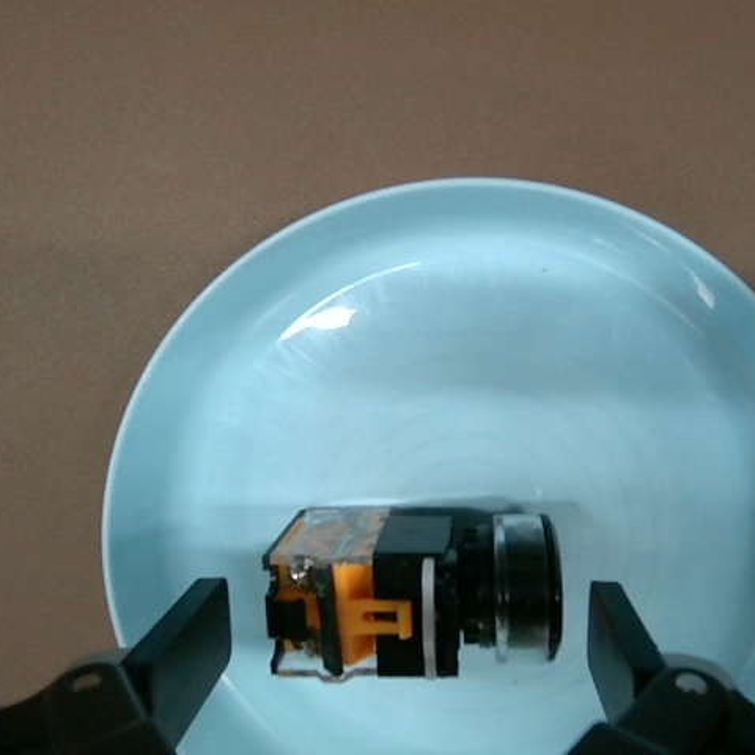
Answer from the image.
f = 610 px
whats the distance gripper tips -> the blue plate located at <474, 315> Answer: The distance separating the blue plate located at <474, 315> from the fingertips is 3 in.
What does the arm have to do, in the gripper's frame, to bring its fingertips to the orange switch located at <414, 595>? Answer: In the tool frame, the orange switch located at <414, 595> is offset from the fingertips by 0 in to the right, 1 in up and 1 in back.
